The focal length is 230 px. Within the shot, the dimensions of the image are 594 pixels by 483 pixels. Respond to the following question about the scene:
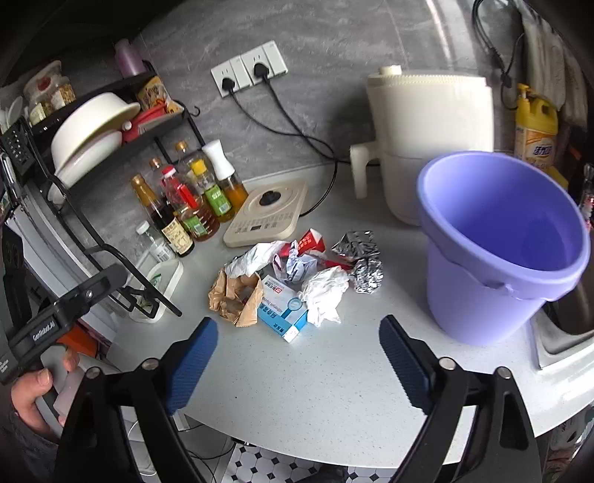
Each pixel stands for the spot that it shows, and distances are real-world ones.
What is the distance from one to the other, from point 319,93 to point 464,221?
393mm

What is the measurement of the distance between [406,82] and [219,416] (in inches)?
19.52

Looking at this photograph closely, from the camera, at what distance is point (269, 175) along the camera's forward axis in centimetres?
60.1

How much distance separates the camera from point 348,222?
0.432 meters

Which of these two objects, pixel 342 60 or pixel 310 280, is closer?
pixel 310 280

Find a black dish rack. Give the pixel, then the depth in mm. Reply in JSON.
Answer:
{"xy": [162, 126], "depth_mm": 394}

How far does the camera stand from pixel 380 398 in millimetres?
206

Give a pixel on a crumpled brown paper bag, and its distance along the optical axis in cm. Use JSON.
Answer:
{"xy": [238, 297], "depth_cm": 34.5}

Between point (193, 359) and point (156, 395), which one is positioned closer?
point (156, 395)

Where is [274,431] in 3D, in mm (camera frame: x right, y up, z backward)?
(-27, -211, -212)

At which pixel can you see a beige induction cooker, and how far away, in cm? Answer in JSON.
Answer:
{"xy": [266, 216], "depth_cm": 49.3}

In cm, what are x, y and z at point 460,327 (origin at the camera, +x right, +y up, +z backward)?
(17.8, -7.9, -19.3)

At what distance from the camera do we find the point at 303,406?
22.7cm

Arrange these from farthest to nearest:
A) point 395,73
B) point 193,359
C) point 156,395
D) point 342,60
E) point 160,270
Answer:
point 160,270
point 342,60
point 395,73
point 193,359
point 156,395

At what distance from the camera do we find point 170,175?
1.510 ft

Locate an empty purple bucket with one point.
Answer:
(501, 242)

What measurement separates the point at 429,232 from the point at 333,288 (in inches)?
6.38

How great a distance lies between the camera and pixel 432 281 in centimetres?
22.3

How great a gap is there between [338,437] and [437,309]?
7.24 inches

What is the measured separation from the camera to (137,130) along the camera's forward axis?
0.331 meters

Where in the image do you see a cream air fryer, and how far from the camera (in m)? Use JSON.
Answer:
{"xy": [427, 123], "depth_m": 0.225}

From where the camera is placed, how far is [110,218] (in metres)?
0.430
